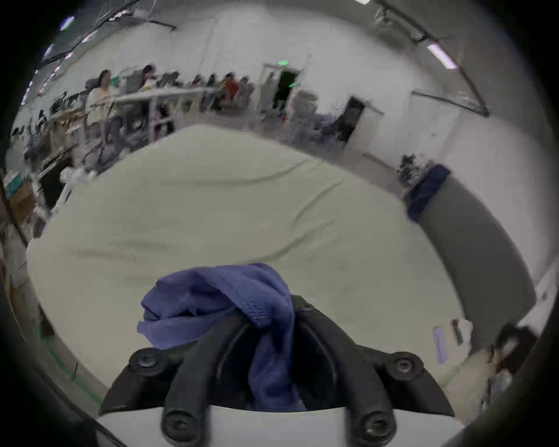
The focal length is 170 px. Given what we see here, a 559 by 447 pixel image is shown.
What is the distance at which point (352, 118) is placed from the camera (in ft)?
17.934

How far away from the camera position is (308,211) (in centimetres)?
62.2

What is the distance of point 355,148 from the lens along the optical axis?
20.649ft

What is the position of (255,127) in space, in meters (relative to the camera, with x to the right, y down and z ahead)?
(-0.568, -2.287, 3.473)

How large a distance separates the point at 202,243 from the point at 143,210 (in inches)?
9.04

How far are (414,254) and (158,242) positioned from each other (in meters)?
1.074

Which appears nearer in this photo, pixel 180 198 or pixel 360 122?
pixel 180 198

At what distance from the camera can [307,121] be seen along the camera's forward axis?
8.187 feet

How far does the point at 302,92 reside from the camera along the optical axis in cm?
211.1

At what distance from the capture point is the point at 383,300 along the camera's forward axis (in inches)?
16.65

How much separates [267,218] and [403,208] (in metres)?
1.252

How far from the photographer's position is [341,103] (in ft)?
16.721

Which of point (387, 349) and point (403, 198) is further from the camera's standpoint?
point (403, 198)

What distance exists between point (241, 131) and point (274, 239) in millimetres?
3297

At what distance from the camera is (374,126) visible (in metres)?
5.468

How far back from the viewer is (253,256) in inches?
16.08

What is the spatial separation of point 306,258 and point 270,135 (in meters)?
3.466

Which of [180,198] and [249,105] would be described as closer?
[180,198]

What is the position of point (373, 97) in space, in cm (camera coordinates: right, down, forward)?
(375.4, -508.5, 466.3)

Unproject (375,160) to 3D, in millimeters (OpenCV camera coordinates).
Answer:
(4278, -2859, 6257)

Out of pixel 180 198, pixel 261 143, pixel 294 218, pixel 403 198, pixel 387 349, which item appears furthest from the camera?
pixel 403 198

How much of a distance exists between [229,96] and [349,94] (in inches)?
181.79

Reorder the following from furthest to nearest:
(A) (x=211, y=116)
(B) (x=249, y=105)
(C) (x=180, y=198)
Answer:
(B) (x=249, y=105)
(A) (x=211, y=116)
(C) (x=180, y=198)
